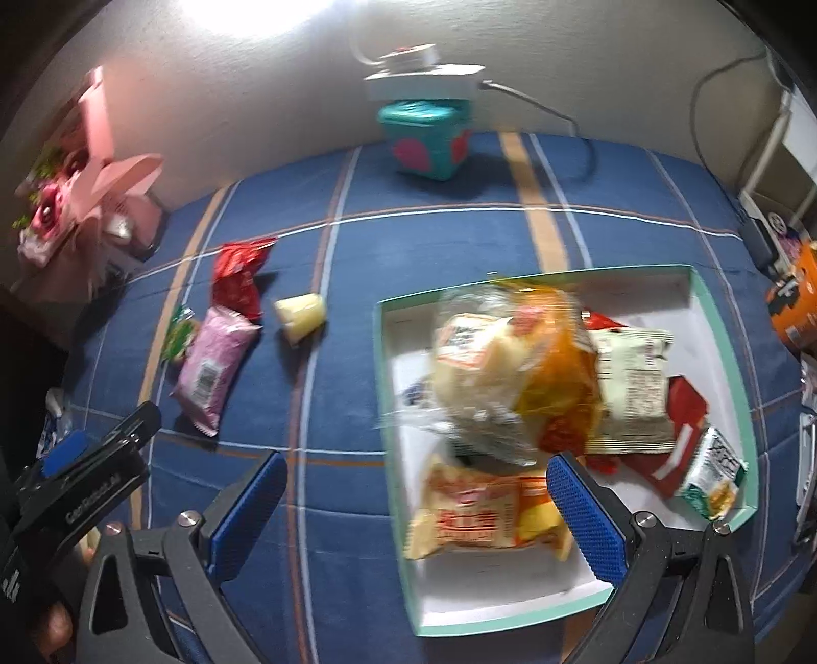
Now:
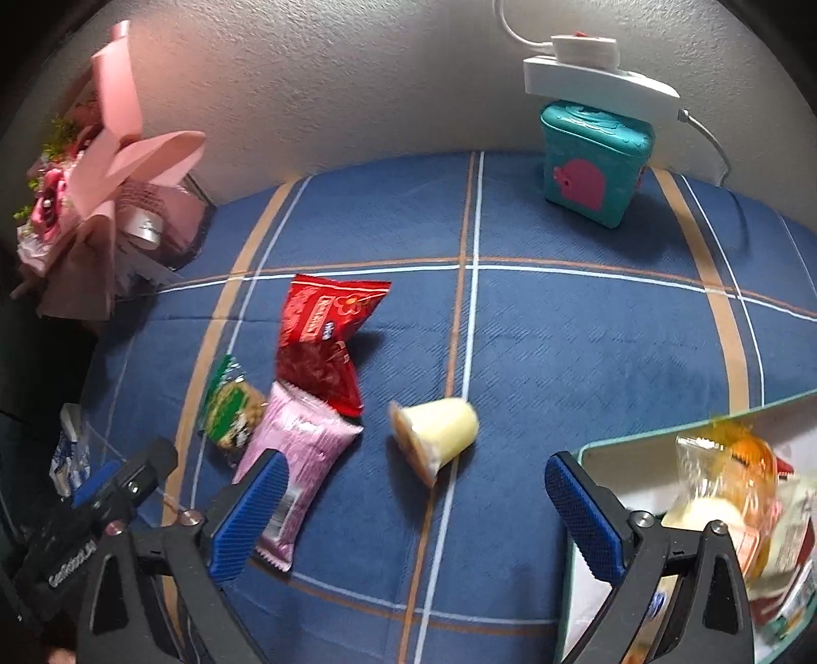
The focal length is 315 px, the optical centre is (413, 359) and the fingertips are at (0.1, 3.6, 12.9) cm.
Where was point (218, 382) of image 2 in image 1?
[174, 323]
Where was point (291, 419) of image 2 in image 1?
[217, 323]
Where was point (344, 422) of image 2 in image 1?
[251, 324]
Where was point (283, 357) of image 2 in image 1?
[214, 291]
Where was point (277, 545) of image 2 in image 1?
[206, 412]
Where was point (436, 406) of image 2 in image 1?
[297, 298]
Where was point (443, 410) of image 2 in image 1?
[299, 299]
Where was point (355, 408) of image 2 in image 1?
[257, 314]
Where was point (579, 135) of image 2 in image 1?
[398, 122]
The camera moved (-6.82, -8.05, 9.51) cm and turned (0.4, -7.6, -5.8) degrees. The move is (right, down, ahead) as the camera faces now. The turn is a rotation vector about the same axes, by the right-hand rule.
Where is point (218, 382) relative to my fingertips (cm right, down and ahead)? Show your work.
Match in image 1: (174, 323)
Lens distortion: too large to triangulate
Estimated depth ≈ 21.2 cm
Right of the camera ≈ -15.3 cm
Down from the camera ≈ 1.8 cm
Offset = (right, down, depth) - fingertips = (-15.3, 1.8, 21.2) - (0.1, 3.6, 12.9) = (-15.4, -1.8, 8.3) cm
Would closing now pinch that exact spot? no
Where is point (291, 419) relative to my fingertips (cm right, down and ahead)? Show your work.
Match in image 1: (217, 323)
Lens distortion: too large to triangulate
Estimated depth ≈ 16.6 cm
Right of the camera ≈ -6.9 cm
Down from the camera ≈ 3.4 cm
Offset = (right, down, depth) - fingertips = (-6.9, 3.4, 16.6) - (0.1, 3.6, 12.9) = (-7.0, -0.2, 3.7) cm
Would closing now pinch that exact spot? no
